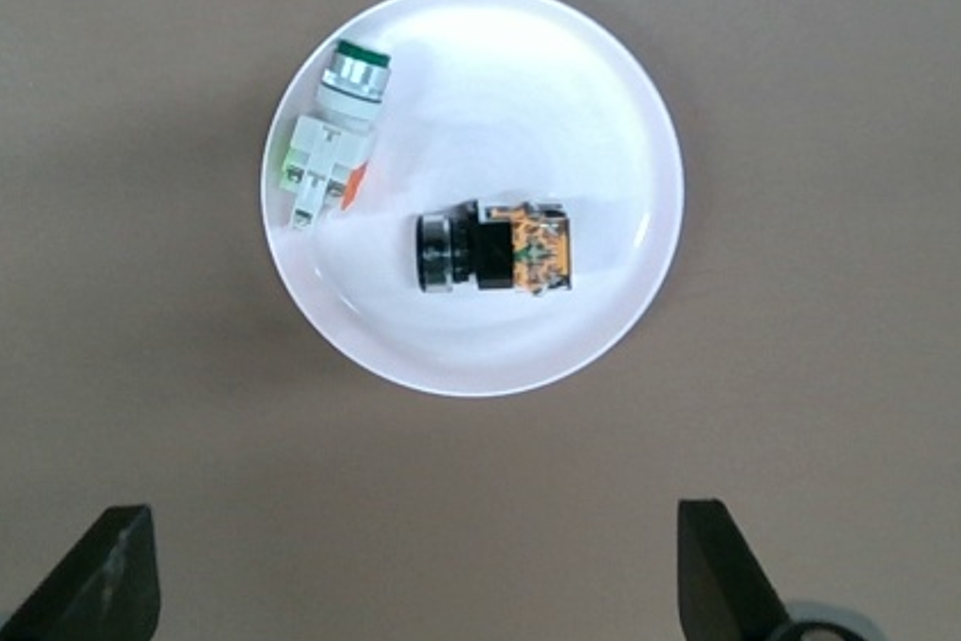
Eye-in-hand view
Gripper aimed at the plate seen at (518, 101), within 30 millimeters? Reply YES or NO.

NO

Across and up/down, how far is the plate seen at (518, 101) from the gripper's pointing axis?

right by 33 millimeters, up by 74 millimeters

